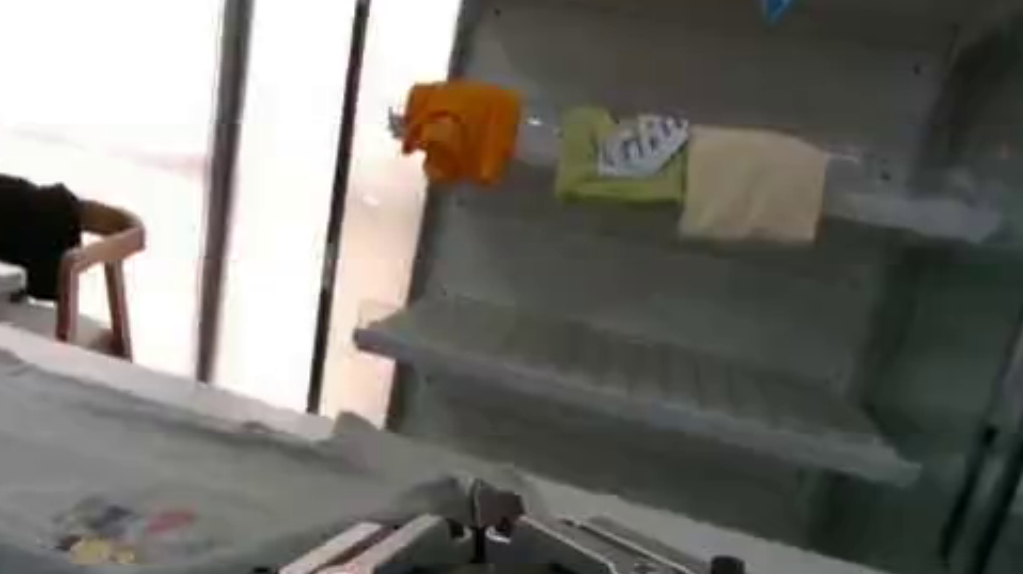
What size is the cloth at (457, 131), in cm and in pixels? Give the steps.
True size ~ 17.6 cm
Opposite edges: (406, 125), (514, 138)
Size in pixels = sqrt((514 - 406)**2 + (138 - 125)**2) = 109 px
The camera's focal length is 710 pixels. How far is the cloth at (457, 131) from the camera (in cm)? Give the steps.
Distance = focal length * true size / size in pixels = 710 * 17.6 / 109 = 114.6 cm
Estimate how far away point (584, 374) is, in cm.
119.7
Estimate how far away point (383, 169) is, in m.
1.775
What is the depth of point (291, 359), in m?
1.984
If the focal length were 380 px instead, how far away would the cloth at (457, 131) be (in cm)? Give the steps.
Distance = focal length * true size / size in pixels = 380 * 17.6 / 109 = 61.4 cm
